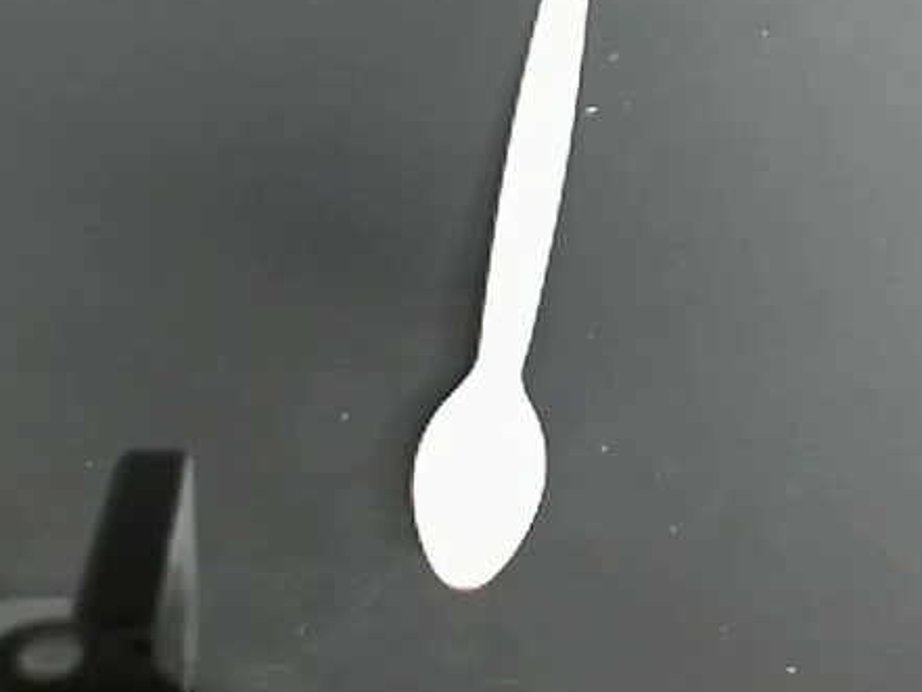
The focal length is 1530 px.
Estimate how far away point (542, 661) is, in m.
0.409
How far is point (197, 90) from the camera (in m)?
0.360
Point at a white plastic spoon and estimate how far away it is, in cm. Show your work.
Location: (515, 289)
Opposite edges: (467, 591), (518, 79)
Size in the image = √((518 - 467)² + (591 - 79)²) = 515 px
Physical size ≈ 13.3 cm
Distance = focal length · physical size / size in the image = 1530 · 13.3 / 515 = 39.5 cm
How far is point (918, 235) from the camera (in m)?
0.370
